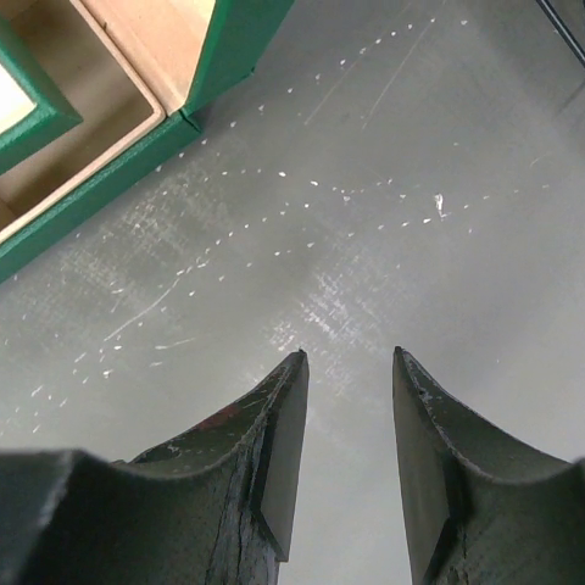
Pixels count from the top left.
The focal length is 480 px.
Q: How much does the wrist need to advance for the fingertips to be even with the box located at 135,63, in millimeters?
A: 75 millimeters
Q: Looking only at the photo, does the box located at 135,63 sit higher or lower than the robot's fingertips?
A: higher
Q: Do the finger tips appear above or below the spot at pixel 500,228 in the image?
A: below
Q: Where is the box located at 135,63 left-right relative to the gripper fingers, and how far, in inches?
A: 2.7 inches to the left
